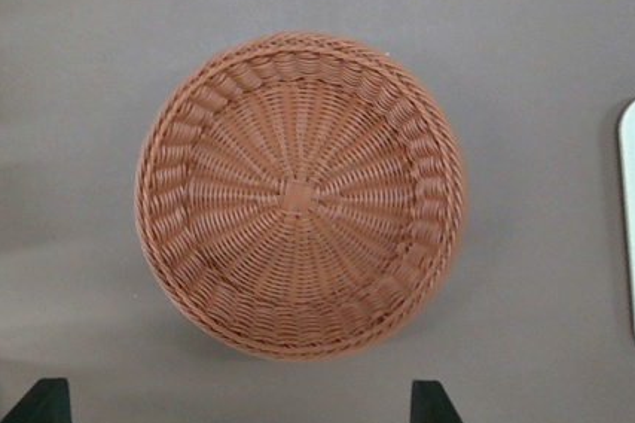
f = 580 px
Approach-axis distance from fingertips to the empty basket at pixel (299,197), please.
1. 80.4 centimeters
2. 336.0 centimeters
3. 39.3 centimeters
4. 164.3 centimeters
Answer:
3
Which way must you shift to be aligned with the empty basket at pixel (299,197): left or right?
1. left
2. right
Answer:
2
